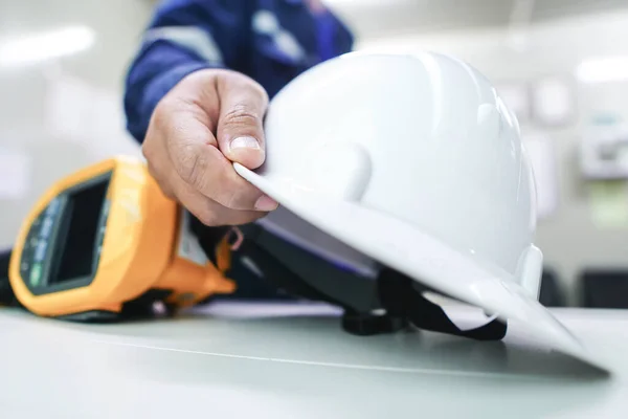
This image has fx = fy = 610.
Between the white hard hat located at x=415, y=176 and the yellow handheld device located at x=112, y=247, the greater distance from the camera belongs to the yellow handheld device.
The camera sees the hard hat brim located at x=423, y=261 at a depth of 352 millimeters.
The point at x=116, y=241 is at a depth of 500 millimeters.
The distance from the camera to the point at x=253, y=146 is 418 millimeters.
